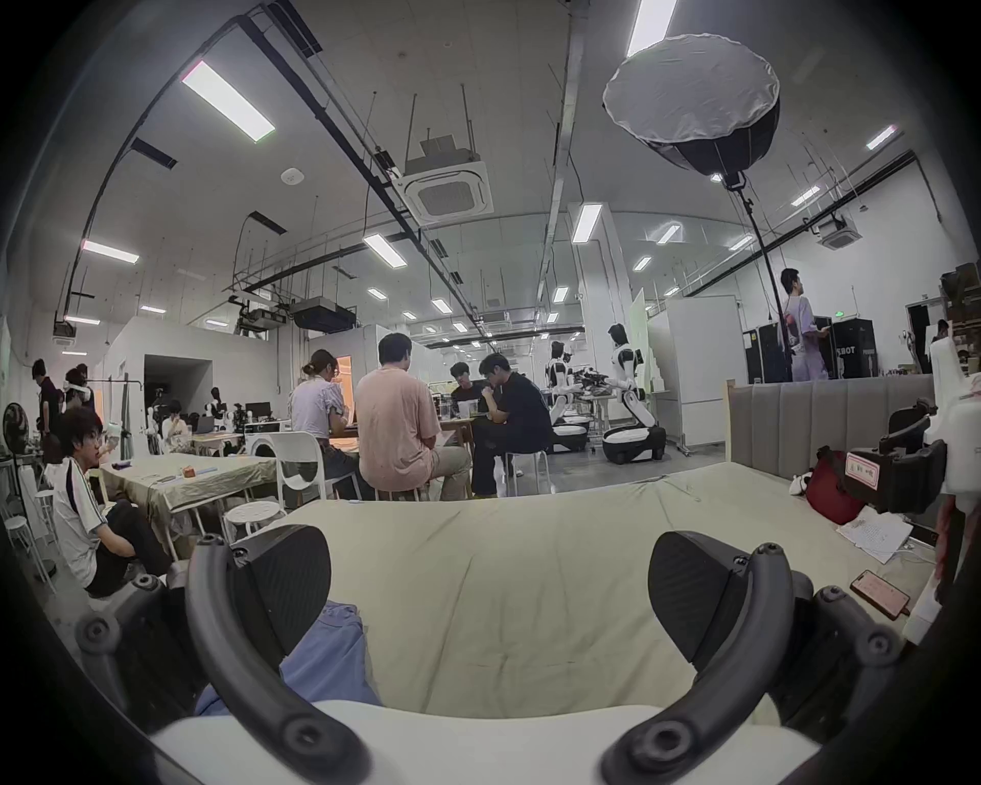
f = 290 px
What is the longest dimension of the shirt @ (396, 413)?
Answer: about 70 centimetres
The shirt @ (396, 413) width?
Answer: about 46 centimetres
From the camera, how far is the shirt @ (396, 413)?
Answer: about 152 centimetres
